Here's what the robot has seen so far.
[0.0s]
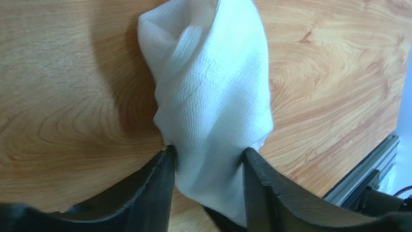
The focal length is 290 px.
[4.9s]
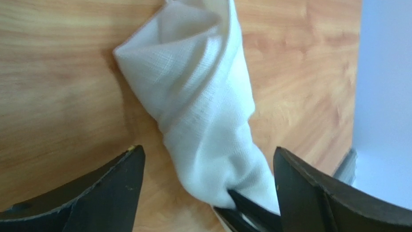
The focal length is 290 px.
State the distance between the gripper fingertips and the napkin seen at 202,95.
3.1 centimetres.
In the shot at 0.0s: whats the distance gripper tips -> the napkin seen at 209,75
4.4 centimetres.
